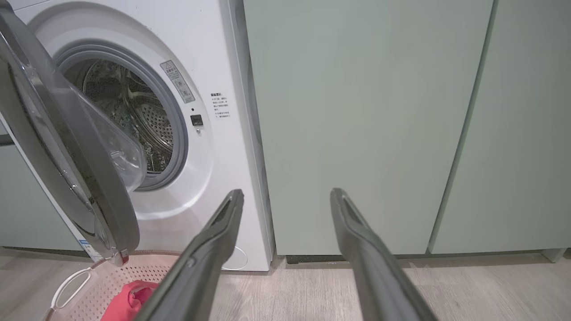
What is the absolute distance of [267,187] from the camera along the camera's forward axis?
0.533 m

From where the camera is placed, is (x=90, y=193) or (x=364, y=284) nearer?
(x=364, y=284)

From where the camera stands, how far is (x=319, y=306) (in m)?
0.592

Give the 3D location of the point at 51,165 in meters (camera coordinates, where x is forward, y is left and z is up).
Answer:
(0.502, 0.569, 0.033)

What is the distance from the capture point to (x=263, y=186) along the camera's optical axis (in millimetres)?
551

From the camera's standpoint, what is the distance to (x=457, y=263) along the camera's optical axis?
2.208ft

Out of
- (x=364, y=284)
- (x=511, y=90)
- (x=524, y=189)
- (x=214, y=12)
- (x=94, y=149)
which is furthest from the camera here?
(x=524, y=189)

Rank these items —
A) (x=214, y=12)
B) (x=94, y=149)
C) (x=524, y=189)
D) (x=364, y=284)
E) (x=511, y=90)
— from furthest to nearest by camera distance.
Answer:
(x=524, y=189), (x=511, y=90), (x=214, y=12), (x=94, y=149), (x=364, y=284)

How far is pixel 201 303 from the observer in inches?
2.41

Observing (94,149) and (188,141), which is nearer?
(94,149)

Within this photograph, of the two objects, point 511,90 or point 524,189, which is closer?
point 511,90

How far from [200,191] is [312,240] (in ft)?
1.067

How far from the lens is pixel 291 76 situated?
41.4cm

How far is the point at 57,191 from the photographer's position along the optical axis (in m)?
0.523

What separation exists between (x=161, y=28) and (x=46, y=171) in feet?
1.526

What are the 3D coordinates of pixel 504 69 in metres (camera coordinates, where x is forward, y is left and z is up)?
(0.382, -0.404, 0.203)

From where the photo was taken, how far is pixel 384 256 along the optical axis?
7.3cm

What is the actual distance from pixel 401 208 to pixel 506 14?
0.416 m

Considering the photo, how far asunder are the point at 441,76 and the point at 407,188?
246mm

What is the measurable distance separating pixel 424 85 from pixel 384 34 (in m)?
0.122

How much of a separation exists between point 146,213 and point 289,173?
42.6 cm

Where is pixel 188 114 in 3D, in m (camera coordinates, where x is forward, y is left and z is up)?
(0.469, 0.210, 0.139)

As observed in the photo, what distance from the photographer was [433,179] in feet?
1.636
